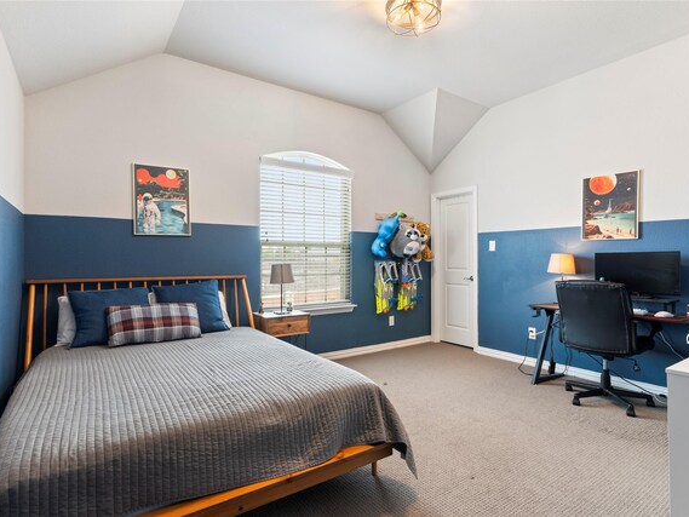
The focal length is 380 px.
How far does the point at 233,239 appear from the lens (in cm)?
371

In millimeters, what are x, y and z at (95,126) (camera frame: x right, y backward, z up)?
(-2011, -3091, 1064)

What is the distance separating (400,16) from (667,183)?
2.59 m

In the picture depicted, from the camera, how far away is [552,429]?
8.48ft

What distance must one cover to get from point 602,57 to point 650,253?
1.79 m

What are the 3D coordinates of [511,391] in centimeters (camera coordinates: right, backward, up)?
(145, -332, -115)

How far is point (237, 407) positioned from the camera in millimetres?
1547

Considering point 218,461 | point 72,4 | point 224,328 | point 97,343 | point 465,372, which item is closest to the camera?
point 218,461

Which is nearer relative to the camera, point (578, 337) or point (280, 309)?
point (578, 337)

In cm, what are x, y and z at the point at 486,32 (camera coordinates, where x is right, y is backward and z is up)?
(111, -300, 177)

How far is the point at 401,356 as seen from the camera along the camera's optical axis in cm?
444

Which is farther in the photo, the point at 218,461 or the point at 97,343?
the point at 97,343

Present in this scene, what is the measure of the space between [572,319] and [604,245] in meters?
1.02

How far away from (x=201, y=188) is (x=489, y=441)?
10.1 ft

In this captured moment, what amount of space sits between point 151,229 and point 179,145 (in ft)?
2.60

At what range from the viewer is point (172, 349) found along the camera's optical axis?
2484 mm

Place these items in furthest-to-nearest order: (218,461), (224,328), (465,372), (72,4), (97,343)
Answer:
(465,372)
(224,328)
(97,343)
(72,4)
(218,461)

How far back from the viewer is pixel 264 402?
1.60 m

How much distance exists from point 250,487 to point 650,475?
6.83 ft

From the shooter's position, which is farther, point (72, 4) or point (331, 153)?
point (331, 153)

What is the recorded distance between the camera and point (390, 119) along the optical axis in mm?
4773

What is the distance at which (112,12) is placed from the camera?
2338mm

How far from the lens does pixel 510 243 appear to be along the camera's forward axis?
14.2 feet
